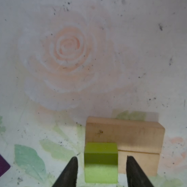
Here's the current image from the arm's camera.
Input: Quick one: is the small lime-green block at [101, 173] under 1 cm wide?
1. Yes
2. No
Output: 2. No
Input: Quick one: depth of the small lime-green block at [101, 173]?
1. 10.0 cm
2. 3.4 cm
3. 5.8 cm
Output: 1. 10.0 cm
